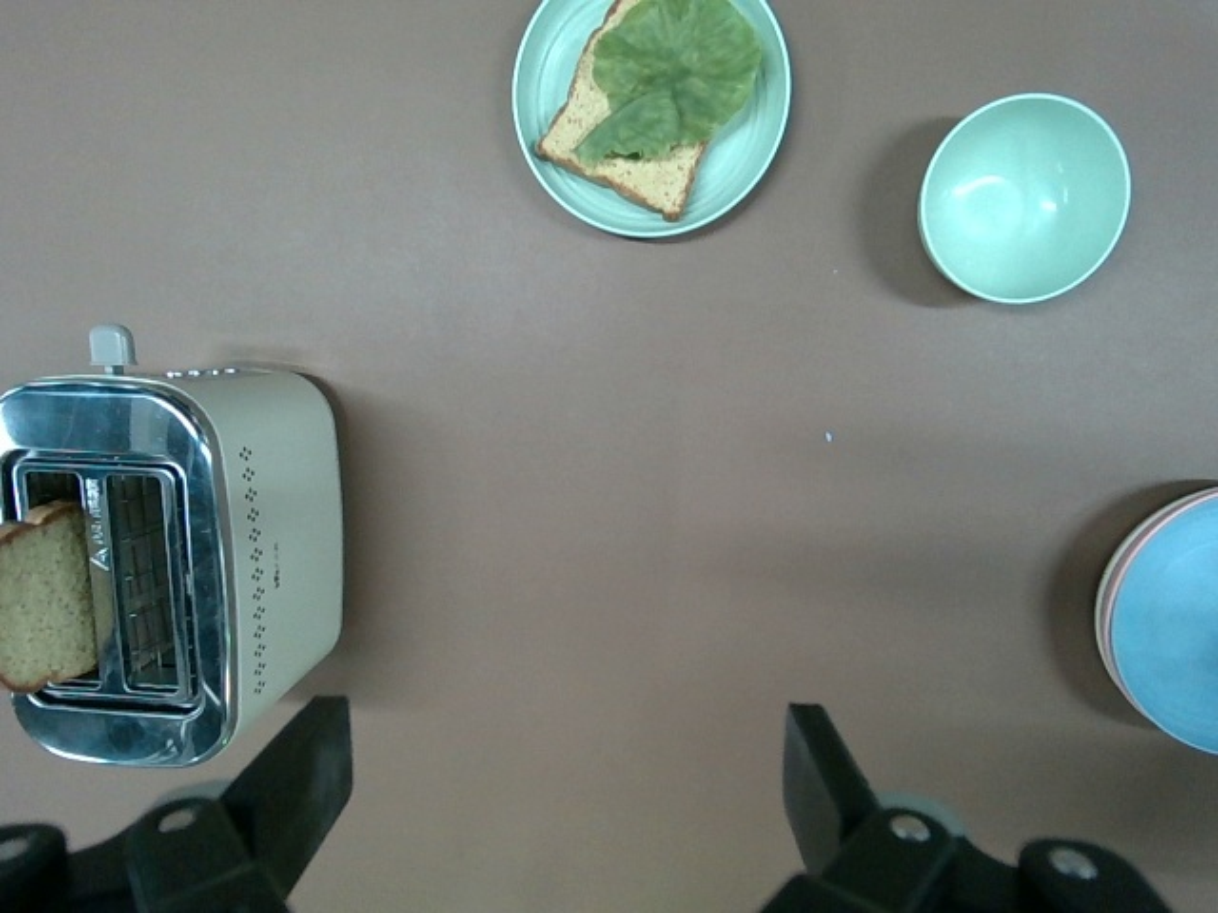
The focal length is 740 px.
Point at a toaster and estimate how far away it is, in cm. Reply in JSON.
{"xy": [200, 470], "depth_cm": 43.6}
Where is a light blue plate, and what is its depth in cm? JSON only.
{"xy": [1156, 613], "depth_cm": 55.9}
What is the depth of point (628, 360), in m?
0.577
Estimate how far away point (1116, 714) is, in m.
0.592
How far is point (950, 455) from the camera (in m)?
0.570
